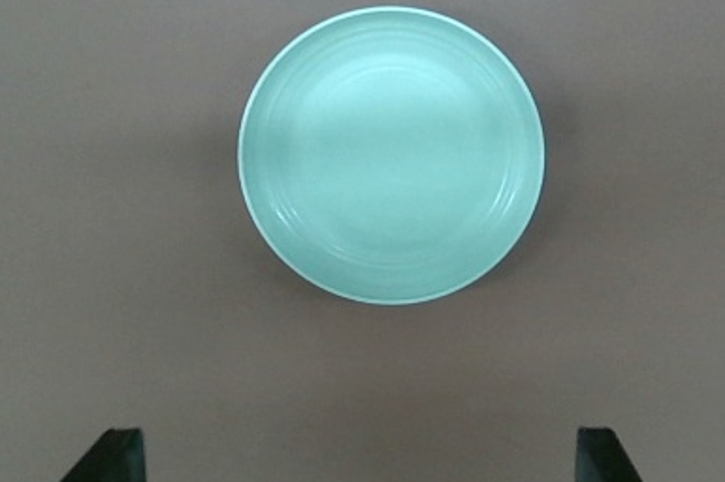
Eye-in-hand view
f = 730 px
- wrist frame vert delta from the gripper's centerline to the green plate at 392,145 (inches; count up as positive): +1.9
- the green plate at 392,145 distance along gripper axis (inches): 13.1
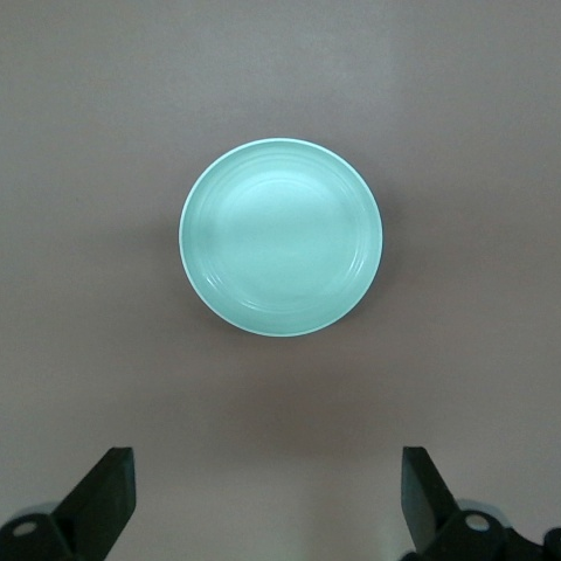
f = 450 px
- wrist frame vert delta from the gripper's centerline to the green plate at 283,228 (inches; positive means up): +3.7
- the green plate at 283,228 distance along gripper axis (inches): 12.0
